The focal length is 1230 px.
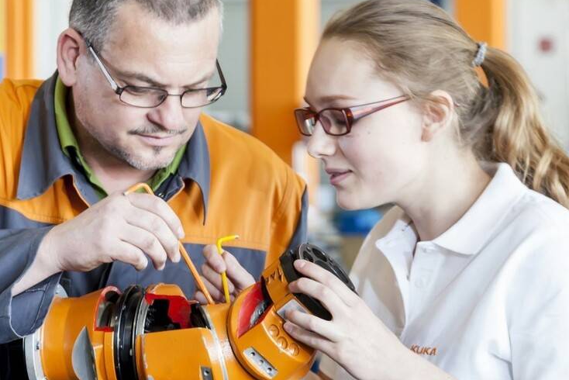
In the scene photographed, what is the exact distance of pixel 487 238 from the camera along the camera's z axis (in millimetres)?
1657

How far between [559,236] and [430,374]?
0.25 meters

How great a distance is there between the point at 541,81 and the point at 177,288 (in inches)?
532

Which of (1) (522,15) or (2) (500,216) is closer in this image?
(2) (500,216)

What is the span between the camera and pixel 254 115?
255 inches

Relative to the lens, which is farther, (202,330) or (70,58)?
(70,58)

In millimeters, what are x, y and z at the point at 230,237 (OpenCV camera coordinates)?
(-75, 66, 1706)

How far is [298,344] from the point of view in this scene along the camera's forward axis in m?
1.52

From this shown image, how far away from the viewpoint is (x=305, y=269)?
1495 mm

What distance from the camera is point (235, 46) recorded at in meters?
15.2

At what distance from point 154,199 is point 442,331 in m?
0.43

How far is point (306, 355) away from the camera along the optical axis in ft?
5.01

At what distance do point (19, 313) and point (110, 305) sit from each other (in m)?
0.12

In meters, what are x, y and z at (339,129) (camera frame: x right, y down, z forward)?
(0.07, -0.08, 1.67)

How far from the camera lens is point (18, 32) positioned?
803 cm

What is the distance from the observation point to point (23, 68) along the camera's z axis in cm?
798

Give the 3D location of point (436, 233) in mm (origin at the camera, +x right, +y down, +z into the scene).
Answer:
(216, 61, 1749)

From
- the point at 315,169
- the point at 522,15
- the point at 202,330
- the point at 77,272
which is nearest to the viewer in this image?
the point at 202,330

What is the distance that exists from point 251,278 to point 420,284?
24 centimetres

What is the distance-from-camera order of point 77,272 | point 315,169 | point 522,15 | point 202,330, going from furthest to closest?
point 522,15 → point 315,169 → point 77,272 → point 202,330

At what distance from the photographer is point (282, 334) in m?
1.51

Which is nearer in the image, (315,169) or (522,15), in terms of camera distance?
(315,169)

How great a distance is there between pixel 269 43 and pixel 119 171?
4.62 metres
